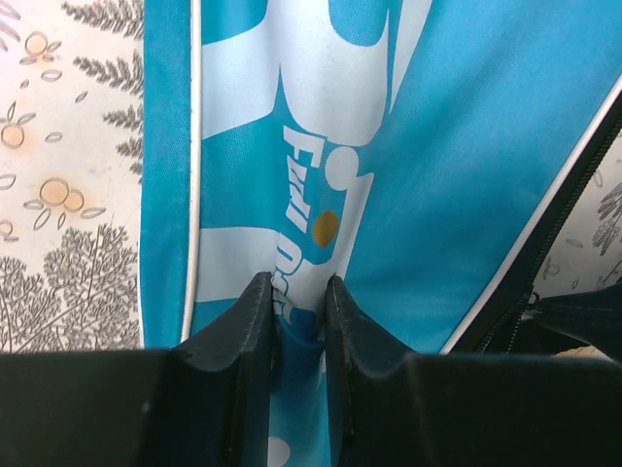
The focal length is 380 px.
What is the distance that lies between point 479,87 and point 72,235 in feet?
0.542

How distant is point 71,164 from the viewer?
0.143 m

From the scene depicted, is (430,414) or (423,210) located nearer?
(430,414)

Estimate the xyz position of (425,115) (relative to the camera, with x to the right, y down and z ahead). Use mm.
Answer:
(45, -45, 139)

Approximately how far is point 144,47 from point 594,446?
0.151 m

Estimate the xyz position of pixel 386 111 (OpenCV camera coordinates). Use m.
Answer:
(0.030, -0.045, 0.137)

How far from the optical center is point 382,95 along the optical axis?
0.128m

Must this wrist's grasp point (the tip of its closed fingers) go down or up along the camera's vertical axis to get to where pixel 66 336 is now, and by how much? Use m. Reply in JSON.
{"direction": "down", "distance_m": 0.023}

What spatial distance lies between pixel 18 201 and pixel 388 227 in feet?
0.466

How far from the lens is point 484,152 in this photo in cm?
14.4

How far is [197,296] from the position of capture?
0.493ft

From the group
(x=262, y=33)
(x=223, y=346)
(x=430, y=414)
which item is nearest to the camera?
(x=430, y=414)

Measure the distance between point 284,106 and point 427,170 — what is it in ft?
0.195

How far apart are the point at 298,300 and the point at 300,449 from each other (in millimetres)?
65

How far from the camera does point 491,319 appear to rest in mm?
160

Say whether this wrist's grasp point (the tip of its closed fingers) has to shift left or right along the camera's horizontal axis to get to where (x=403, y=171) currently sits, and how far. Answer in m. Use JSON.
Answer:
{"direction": "right", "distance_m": 0.039}

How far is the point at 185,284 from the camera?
14.9 cm

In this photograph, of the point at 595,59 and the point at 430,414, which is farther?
the point at 595,59

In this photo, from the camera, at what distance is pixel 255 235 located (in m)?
0.143

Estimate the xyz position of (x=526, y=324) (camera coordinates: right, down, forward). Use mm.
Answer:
(95, 37, 160)

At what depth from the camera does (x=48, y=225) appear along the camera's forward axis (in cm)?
14.7

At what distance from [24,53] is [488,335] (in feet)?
0.686

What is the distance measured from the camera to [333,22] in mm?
117

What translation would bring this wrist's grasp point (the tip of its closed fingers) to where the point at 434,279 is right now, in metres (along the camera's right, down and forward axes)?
(0.055, -0.001, 0.006)

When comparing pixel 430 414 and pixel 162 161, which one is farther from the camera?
pixel 162 161

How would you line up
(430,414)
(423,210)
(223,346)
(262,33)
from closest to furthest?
1. (430,414)
2. (223,346)
3. (262,33)
4. (423,210)

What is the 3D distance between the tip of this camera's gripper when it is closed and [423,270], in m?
0.050
